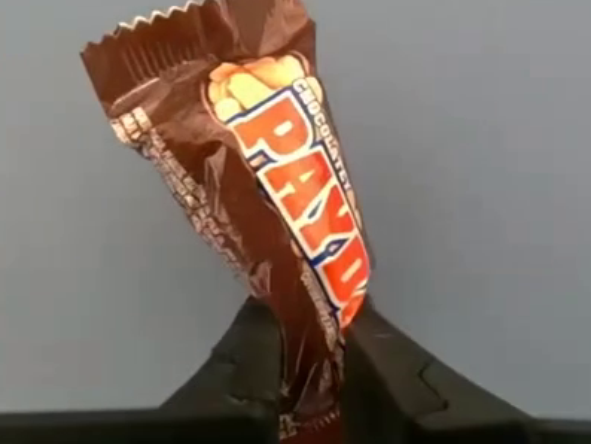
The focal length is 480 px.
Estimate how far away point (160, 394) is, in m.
0.135
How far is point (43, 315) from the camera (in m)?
0.140
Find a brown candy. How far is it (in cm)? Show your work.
Position in the image: (265, 182)
Edges: (181, 6), (343, 368)
Apparent size = sqrt((343 - 181)**2 + (368 - 6)**2) = 397 px
Actual size ~ 6.9 cm
Depth = focal length * actual size / apparent size = 480 * 6.9 / 397 = 8.3 cm
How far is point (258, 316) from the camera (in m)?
0.089
